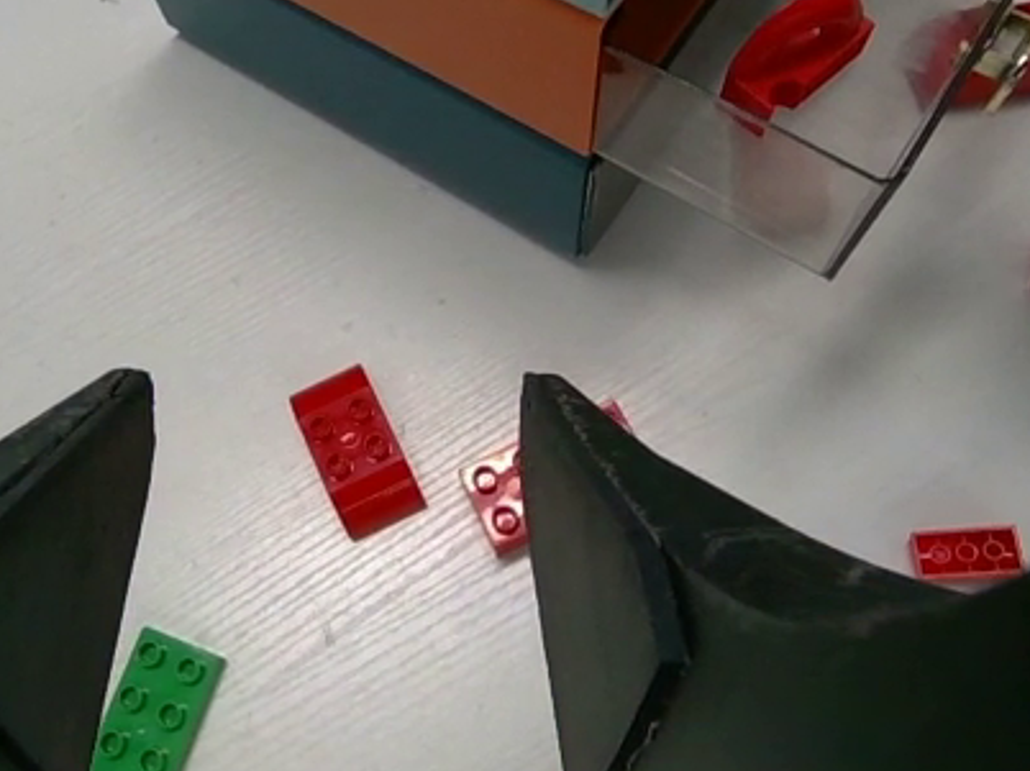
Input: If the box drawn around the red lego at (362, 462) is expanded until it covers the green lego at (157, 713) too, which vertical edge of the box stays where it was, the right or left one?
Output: right
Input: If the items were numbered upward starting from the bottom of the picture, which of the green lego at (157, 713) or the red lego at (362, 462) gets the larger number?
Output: the red lego
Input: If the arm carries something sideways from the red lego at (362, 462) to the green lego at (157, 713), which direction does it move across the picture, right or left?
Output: left
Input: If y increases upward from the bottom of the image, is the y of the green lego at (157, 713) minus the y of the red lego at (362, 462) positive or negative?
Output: negative
